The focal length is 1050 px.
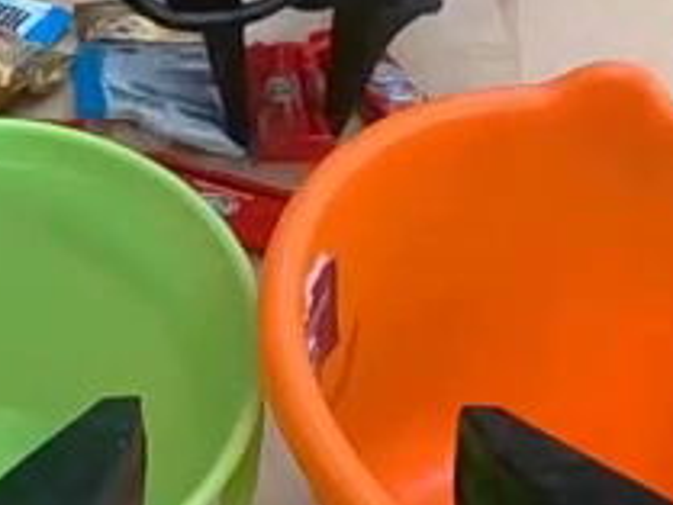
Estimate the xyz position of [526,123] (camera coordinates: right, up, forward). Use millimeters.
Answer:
(50, 34, 289)

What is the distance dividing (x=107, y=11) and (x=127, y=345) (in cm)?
25.4

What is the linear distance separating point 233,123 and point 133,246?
15.9 cm

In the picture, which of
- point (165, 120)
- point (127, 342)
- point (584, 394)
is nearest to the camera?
point (127, 342)

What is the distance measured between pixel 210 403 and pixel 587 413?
13.4cm

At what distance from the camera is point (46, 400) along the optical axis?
0.33 meters

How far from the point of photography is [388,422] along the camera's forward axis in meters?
0.34

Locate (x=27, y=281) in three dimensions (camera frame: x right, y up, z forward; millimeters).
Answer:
(-94, -9, 309)

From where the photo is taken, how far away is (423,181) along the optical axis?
284mm

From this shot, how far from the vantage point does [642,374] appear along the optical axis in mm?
329

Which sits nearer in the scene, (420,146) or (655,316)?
(420,146)

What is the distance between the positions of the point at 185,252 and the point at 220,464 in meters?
0.08

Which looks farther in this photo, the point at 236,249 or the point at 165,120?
the point at 165,120

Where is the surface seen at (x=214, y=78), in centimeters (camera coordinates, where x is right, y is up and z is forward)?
(-5.3, 7.3, 43.8)

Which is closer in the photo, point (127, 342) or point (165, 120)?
point (127, 342)

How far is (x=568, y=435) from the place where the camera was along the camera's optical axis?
349 mm

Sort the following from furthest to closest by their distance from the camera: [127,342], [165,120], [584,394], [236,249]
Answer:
[165,120]
[584,394]
[127,342]
[236,249]

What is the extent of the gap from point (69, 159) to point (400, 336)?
11.0 cm

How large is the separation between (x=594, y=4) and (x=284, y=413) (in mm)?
428

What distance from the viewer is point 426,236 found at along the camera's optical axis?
297 mm

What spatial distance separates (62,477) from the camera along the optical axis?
0.268 feet

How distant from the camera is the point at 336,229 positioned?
0.26 meters

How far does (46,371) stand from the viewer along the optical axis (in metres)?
0.33
